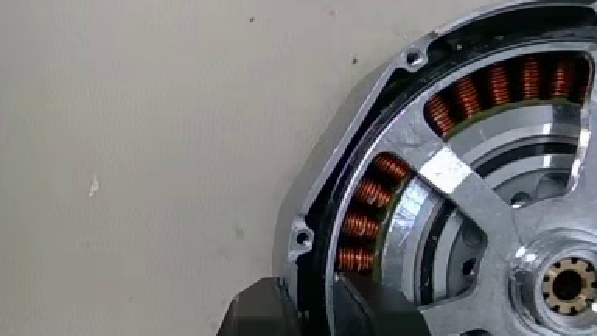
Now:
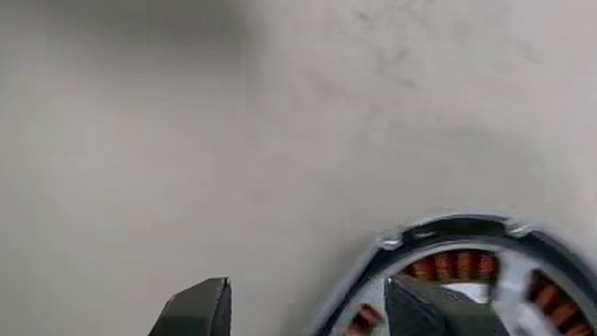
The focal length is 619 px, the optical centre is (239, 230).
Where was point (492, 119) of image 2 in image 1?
out of view
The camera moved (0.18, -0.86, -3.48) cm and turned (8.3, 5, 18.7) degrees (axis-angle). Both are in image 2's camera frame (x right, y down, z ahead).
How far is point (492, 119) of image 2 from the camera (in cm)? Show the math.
Same point in image 1: out of view, so can't triangulate
Depth ~ 17.7 cm
